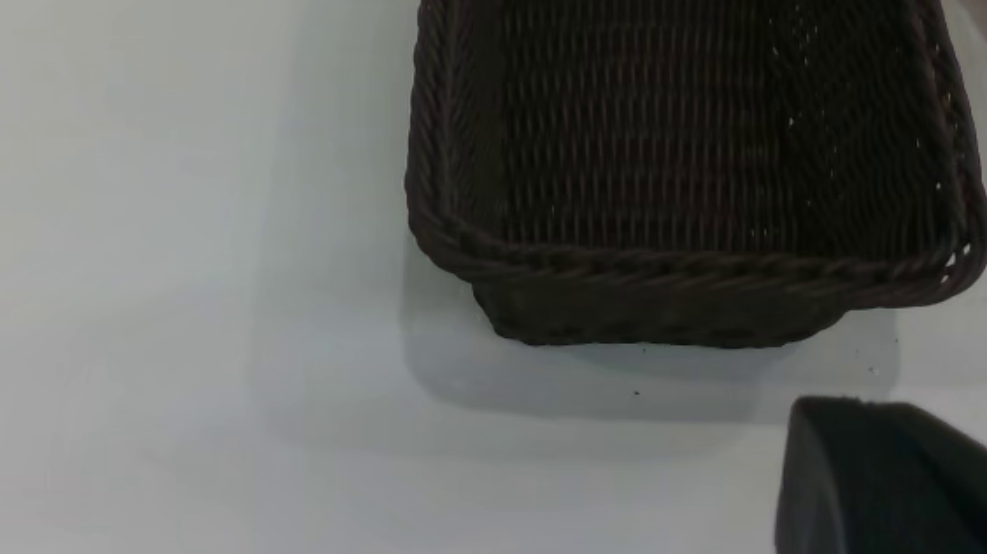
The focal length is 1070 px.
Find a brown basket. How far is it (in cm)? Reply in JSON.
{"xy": [693, 130], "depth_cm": 50.6}
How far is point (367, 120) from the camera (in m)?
0.53
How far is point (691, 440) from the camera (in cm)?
44.0
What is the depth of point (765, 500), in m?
0.43
